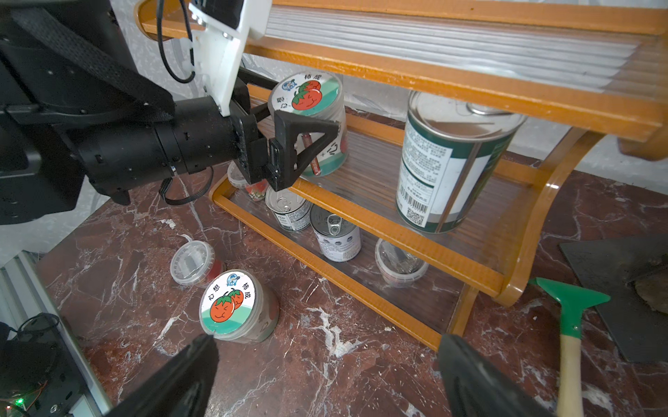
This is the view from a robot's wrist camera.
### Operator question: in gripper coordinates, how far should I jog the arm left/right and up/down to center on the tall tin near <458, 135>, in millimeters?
right 82, up 61

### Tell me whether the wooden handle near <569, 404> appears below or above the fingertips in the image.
below

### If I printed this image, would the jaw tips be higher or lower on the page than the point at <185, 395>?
higher

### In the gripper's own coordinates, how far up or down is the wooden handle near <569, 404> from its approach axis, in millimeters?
down 207

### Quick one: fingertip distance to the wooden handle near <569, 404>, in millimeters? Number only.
348

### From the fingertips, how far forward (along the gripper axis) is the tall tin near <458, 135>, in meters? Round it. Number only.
0.09

